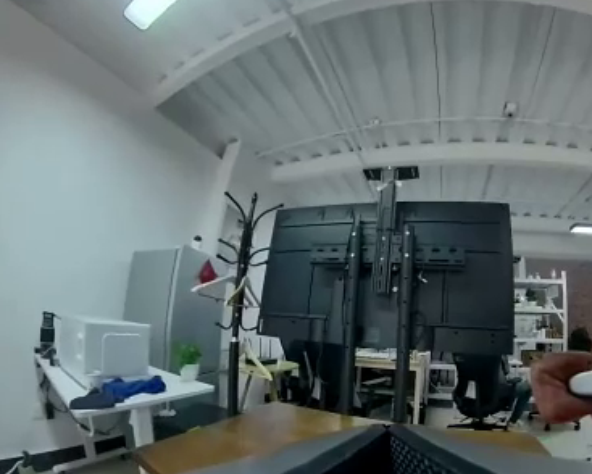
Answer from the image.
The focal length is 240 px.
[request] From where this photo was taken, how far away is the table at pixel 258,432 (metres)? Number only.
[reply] 0.60
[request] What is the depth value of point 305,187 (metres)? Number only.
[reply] 3.37
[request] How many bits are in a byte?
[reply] Eight bits
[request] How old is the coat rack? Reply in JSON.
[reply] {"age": null, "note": "can't tell from the photo"}
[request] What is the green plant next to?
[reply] The green plant is next to the white box-shaped appliance on the white table.
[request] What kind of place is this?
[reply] An indoor workshop or office space
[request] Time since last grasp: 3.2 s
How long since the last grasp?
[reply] 3.2 s
